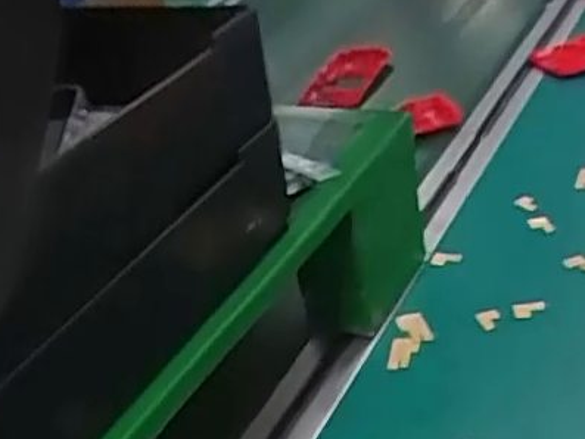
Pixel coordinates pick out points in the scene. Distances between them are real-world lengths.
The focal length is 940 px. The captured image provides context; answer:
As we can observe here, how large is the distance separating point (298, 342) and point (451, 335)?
0.090 meters

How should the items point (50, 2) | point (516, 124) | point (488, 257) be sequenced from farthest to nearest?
point (516, 124) > point (488, 257) > point (50, 2)

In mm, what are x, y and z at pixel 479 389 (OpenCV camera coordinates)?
(102, 93, 510)

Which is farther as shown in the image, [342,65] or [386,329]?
[342,65]

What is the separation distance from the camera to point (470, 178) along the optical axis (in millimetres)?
700

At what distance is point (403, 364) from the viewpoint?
0.529 meters

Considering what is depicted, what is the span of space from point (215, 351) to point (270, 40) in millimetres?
1123

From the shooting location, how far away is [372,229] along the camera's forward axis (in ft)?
1.768

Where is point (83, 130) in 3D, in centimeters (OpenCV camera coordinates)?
(-9.2, -3.9, 42.2)

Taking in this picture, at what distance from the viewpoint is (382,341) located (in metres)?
0.546

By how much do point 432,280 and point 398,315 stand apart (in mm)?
36

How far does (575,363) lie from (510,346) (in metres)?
0.037

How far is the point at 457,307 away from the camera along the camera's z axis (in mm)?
567

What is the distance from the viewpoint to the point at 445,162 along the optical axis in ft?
2.365

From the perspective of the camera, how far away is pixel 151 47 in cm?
48.0

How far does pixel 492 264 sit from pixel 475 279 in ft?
0.082

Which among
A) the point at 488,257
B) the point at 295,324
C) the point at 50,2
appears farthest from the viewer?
the point at 488,257

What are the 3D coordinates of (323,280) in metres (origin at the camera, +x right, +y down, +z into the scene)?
(0.018, 0.035, 0.542)

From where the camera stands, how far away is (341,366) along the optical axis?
529 mm

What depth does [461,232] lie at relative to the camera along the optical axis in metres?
0.637

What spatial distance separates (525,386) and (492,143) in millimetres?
274

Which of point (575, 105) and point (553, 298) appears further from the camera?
point (575, 105)
